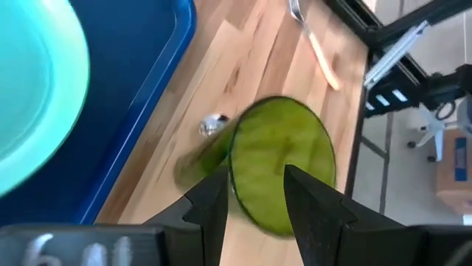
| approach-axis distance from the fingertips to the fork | 35.9 centimetres. |
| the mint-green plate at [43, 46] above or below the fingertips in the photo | Above. |
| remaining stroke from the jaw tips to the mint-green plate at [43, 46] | 13.7 centimetres. |
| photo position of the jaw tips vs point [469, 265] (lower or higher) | Higher. |
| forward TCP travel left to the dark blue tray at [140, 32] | 20.9 centimetres. |
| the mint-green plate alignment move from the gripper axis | 19.1 centimetres left; 5.7 centimetres up. |
